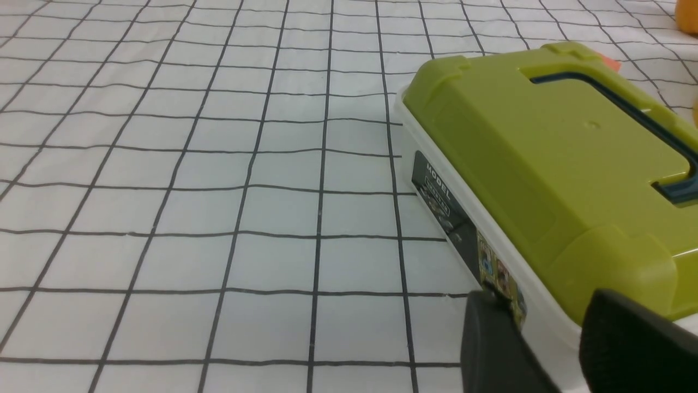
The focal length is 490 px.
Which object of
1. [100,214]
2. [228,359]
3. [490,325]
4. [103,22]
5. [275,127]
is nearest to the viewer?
[490,325]

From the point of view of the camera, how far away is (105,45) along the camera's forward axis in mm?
509

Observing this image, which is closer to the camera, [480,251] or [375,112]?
[480,251]

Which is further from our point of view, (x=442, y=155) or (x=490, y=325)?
(x=442, y=155)

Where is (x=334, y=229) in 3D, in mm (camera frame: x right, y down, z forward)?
(-12, 19, 350)

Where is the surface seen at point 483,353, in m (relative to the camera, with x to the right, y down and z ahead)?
(0.024, 0.028, 0.090)

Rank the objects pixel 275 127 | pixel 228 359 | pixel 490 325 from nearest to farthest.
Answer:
1. pixel 490 325
2. pixel 228 359
3. pixel 275 127

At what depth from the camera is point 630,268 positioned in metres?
0.186

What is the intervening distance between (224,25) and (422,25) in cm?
22.8

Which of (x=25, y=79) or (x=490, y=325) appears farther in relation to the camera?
(x=25, y=79)

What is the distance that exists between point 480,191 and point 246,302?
0.155 m

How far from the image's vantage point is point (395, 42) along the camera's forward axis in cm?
55.2

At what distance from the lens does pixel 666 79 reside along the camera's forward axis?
530 mm

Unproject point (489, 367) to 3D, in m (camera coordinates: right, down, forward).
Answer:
(0.024, 0.029, 0.086)

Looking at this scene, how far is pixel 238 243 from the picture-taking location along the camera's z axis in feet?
1.099

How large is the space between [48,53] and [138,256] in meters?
0.297

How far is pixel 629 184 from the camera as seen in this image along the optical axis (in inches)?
8.80

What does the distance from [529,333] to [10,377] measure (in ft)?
0.885

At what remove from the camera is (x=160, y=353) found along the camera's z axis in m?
0.276

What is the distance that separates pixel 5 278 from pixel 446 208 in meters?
0.279

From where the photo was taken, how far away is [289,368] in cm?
27.6

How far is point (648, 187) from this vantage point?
0.731ft

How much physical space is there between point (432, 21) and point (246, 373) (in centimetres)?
47.7
